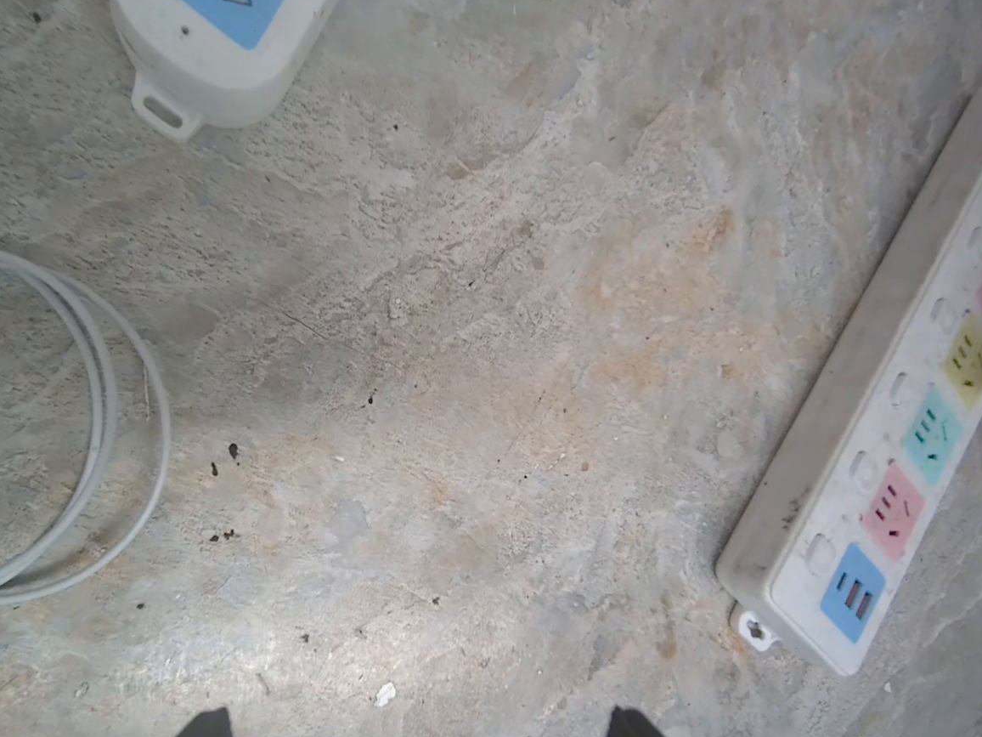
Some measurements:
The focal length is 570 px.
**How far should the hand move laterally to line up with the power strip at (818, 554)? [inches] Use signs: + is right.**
6.9

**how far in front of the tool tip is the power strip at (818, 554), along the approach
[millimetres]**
135

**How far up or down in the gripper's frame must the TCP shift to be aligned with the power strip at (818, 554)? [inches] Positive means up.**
-3.2

